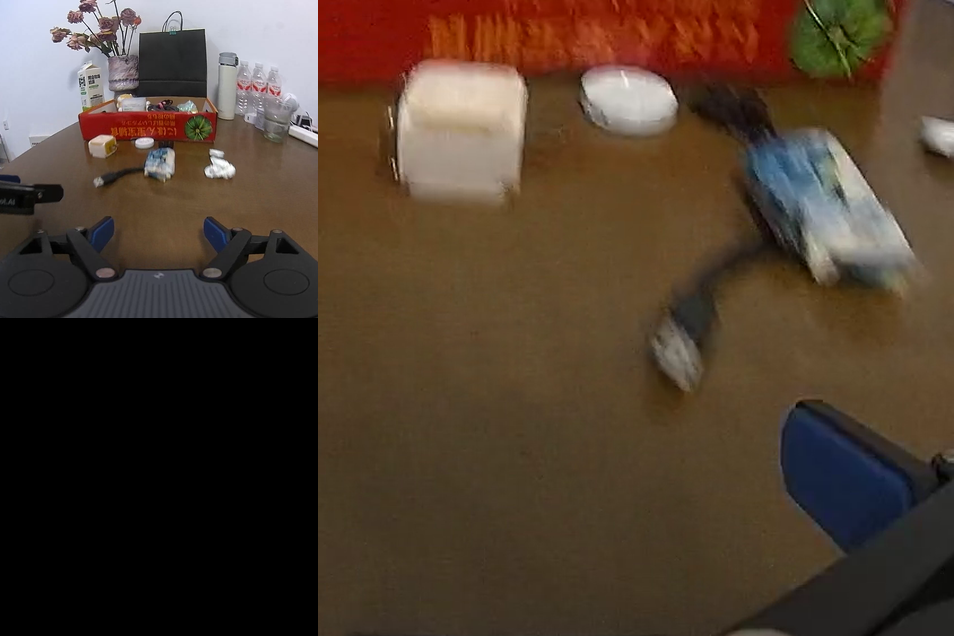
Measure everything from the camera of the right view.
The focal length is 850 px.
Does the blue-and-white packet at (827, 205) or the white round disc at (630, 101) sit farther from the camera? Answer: The white round disc.
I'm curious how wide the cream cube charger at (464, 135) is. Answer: 1.7 inches.
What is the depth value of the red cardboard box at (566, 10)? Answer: 14.1 inches.
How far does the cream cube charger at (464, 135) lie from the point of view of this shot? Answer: 11.3 inches.
